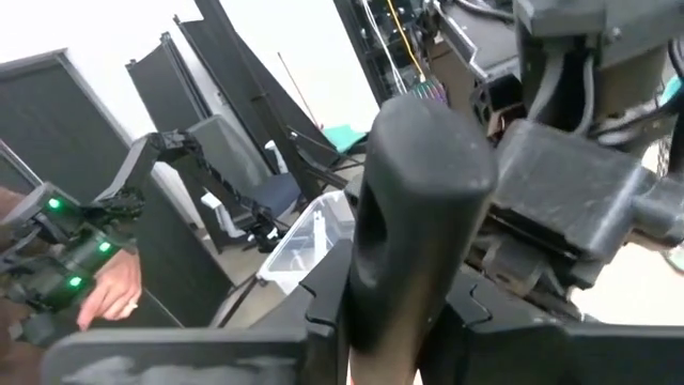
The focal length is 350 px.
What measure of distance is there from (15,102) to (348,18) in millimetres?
2964

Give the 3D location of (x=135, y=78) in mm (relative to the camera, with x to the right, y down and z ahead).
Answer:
(-1835, -981, 2953)

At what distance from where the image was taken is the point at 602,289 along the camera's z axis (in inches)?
19.01

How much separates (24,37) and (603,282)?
367.7 cm

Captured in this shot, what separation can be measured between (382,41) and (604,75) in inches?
151.13

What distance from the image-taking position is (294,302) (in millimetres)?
67

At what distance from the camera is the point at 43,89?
1.602 meters

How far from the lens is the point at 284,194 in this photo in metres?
2.499

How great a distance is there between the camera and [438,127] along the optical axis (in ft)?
0.184

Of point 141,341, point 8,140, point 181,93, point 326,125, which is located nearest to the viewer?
point 141,341

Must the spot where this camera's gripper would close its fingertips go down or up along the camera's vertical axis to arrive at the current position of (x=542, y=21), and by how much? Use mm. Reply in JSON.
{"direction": "up", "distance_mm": 90}

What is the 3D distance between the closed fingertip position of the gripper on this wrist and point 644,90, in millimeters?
152

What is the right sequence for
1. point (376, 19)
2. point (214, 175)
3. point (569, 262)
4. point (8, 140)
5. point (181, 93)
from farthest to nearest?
point (376, 19)
point (181, 93)
point (8, 140)
point (214, 175)
point (569, 262)

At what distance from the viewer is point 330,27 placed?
3665mm

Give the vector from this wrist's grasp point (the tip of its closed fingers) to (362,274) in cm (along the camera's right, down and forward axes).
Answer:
(-0.8, -0.2, -4.0)

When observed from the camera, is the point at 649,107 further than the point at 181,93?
No

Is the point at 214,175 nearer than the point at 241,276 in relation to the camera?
Yes

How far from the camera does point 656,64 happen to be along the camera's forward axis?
6.04 inches

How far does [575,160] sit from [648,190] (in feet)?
0.080

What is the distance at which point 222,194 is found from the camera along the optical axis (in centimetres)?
86.0

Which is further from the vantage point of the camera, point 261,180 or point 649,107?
point 261,180

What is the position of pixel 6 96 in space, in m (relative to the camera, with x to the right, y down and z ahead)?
(-1.453, -0.407, 1.459)

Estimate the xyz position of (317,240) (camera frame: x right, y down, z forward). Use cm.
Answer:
(-7.0, 11.0, 80.5)

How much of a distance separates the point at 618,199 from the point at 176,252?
252.2 cm

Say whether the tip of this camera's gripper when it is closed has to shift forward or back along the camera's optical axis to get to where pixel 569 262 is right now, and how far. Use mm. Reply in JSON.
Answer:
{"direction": "forward", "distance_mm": 40}

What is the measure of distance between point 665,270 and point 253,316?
87.94 inches

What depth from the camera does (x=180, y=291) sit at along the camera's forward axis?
2.212 m
